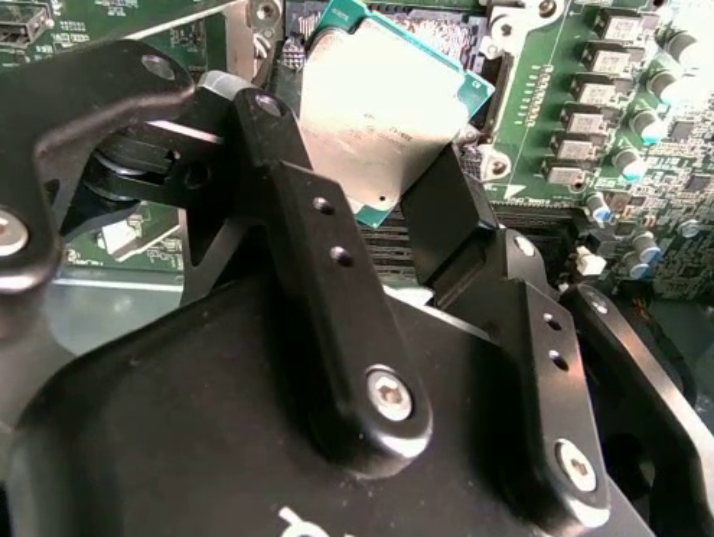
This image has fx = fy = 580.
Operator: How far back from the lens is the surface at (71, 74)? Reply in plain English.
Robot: The surface at (71, 74) lies at roughly 9.1 cm from the camera.
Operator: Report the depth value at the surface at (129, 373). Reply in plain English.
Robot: The surface at (129, 373) appears at a camera distance of 6.2 cm.
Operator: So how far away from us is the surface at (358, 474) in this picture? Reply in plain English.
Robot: From where the picture was taken, the surface at (358, 474) is about 6.6 cm away.
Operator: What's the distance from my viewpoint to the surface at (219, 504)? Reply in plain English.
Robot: The estimated depth of the surface at (219, 504) from the camera is 5.7 cm.
